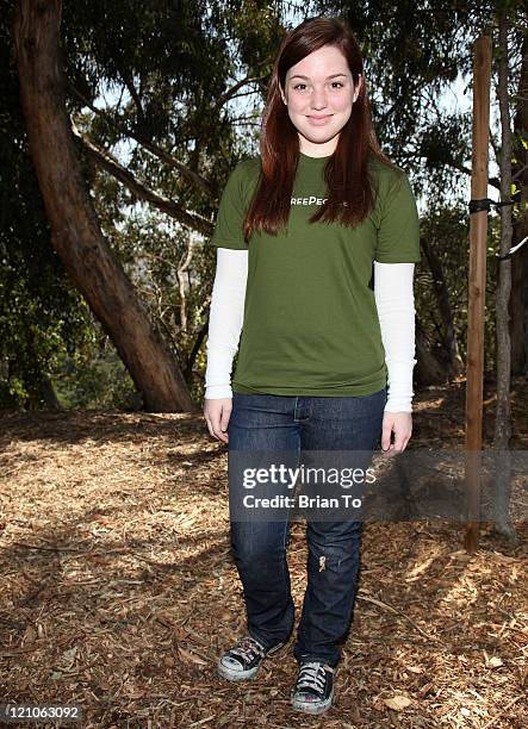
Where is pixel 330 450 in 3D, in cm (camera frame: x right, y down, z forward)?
(19, 24, 211)

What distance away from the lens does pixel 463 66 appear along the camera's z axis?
6.88 m

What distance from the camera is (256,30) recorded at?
7344mm

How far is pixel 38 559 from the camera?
341cm

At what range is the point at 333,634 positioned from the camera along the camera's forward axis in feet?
7.49

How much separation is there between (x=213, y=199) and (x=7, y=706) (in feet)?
23.5

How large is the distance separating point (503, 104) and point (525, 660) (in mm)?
2276

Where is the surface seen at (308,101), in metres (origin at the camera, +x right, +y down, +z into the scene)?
(0.12, -0.70, 2.02)

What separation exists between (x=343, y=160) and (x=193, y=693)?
67.5 inches

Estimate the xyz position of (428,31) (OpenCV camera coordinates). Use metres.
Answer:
(1.47, -2.98, 6.76)

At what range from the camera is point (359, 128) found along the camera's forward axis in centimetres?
206

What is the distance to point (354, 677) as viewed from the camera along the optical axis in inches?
99.4

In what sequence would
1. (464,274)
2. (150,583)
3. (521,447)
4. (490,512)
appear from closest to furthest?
(150,583), (490,512), (521,447), (464,274)

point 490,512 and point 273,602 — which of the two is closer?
point 273,602

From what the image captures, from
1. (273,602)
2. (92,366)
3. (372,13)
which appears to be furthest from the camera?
(92,366)

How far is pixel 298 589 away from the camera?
309cm

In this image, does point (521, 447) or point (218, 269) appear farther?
point (521, 447)

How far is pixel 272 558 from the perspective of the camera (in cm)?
223

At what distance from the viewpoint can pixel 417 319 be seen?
9430 mm

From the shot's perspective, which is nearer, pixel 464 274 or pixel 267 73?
pixel 267 73

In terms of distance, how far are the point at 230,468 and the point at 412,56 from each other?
19.3ft

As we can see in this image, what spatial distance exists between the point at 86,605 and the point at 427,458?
2.45 metres

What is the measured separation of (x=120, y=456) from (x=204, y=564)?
1.89 m
